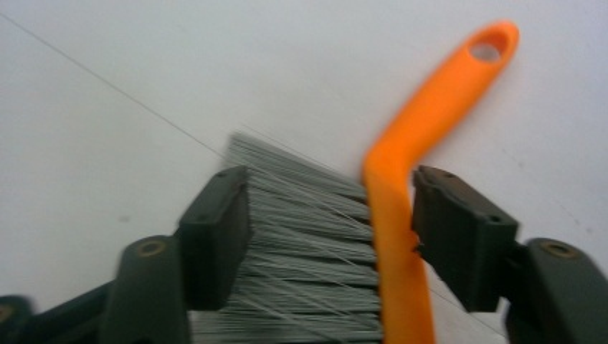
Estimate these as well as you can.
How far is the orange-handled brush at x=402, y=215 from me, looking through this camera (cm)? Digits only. 11.0
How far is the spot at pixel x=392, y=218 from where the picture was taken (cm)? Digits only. 11.1
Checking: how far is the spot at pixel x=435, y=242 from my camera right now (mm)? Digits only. 85
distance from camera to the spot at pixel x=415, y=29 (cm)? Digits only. 17.7
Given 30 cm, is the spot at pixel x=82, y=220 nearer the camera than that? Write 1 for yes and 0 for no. 1
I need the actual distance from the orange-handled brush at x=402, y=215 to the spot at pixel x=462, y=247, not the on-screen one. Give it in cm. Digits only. 3.7
